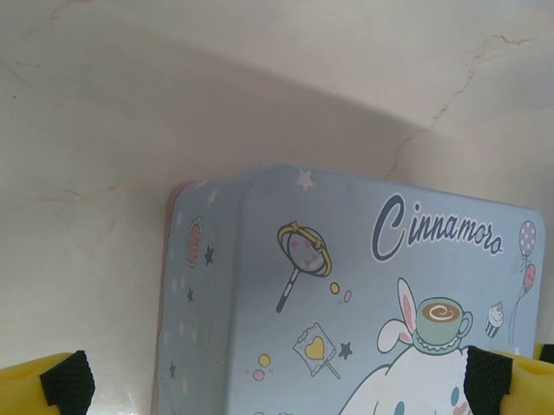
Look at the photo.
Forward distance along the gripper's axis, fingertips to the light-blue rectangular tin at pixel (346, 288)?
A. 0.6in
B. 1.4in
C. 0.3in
B
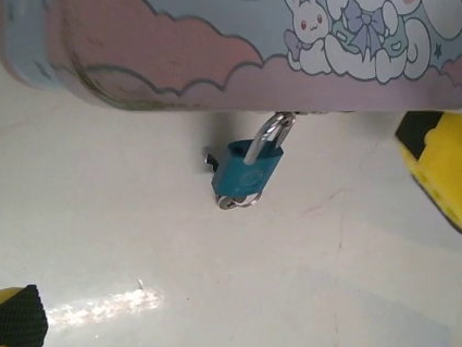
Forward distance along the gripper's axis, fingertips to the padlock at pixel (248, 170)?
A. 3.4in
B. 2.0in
A
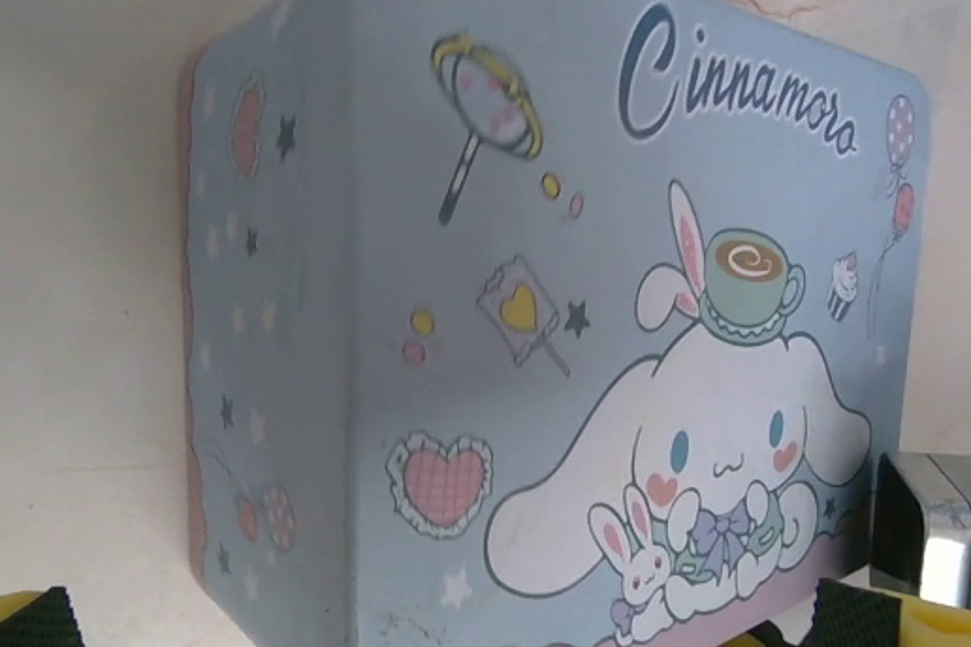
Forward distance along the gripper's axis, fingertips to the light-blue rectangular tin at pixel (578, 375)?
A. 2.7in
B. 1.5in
B
